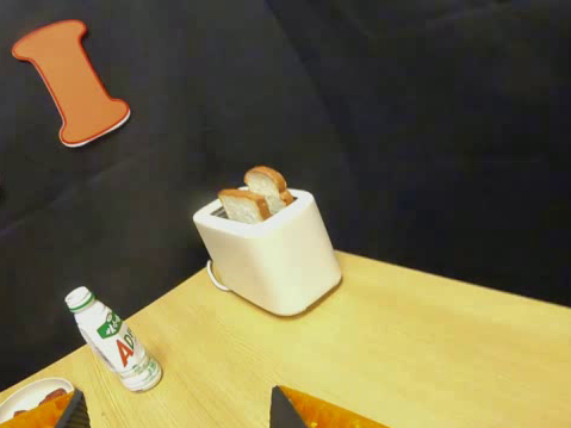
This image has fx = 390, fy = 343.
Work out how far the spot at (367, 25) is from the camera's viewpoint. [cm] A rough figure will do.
74cm
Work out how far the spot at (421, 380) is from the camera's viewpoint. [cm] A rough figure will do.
33cm
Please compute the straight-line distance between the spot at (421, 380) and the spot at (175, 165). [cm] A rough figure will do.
67cm
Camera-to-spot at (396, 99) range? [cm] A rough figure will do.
81cm
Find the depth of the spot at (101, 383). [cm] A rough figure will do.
49cm
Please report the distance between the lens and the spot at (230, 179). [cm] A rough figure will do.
87cm
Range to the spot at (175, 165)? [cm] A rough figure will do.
79cm
